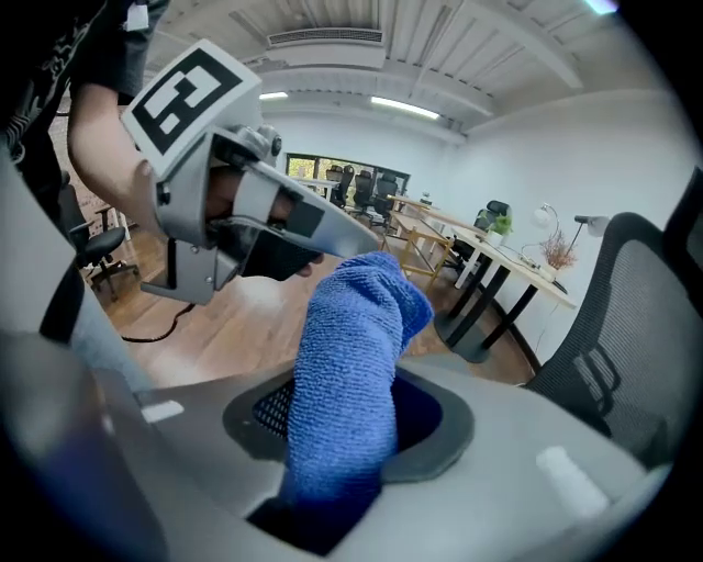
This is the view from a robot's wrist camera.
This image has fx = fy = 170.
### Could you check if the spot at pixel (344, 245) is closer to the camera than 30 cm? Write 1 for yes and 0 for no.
1

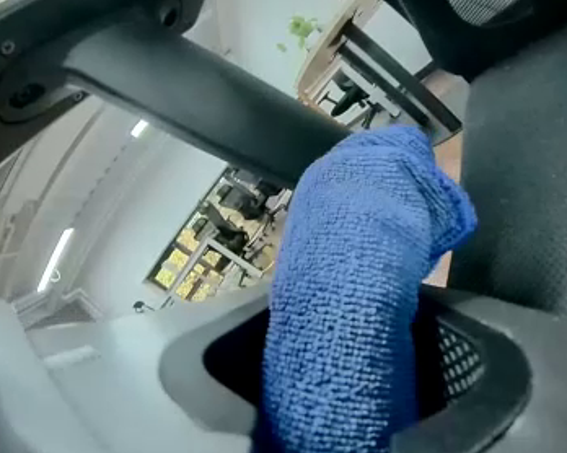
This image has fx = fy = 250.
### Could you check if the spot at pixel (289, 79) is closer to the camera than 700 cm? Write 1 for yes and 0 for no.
1

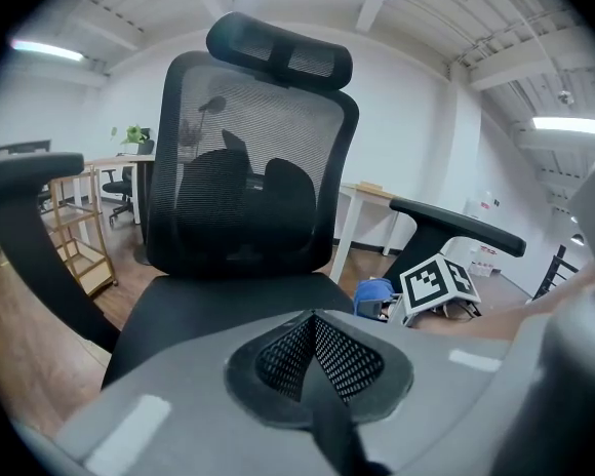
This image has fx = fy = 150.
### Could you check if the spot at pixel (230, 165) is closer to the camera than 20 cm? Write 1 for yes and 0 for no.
0

